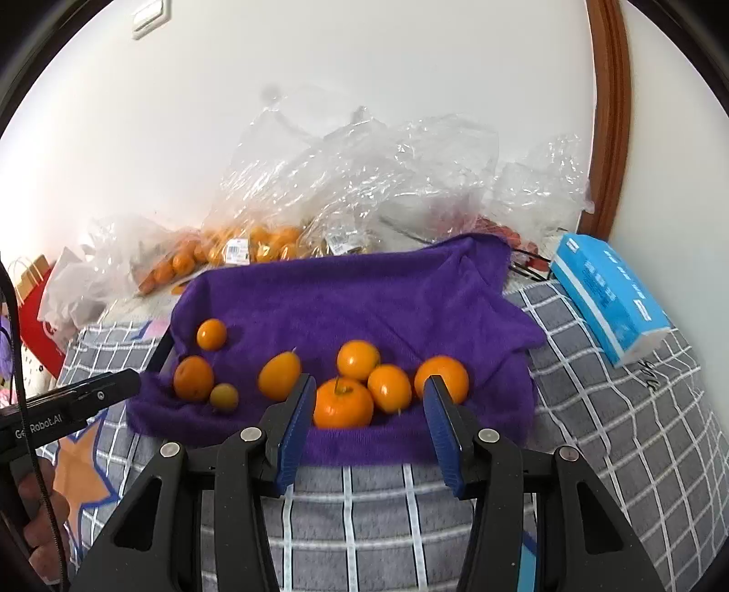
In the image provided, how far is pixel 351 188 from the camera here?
318 millimetres

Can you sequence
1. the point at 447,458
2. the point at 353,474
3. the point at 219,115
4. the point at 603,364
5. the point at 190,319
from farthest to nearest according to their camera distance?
the point at 219,115
the point at 190,319
the point at 603,364
the point at 353,474
the point at 447,458

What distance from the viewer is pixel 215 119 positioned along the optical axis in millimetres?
312

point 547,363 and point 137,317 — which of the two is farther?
point 137,317

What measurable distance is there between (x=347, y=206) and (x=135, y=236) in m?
0.317

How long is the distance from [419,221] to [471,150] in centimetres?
11.3

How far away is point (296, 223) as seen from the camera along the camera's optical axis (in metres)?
0.372

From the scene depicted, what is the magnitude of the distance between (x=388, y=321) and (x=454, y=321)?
6.3 cm

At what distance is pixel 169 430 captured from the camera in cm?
17.1

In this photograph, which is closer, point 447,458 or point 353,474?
point 447,458

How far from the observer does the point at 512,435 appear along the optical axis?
0.153m

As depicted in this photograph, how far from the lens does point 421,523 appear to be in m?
0.138

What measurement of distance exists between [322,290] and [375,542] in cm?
25.3

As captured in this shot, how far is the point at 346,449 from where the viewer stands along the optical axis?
16.3 cm

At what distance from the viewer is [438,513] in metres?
0.141

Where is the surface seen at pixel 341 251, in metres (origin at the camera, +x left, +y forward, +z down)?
(0.036, 0.340, -0.072)

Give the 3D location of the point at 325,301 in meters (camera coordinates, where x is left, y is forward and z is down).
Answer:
(0.048, 0.300, -0.009)
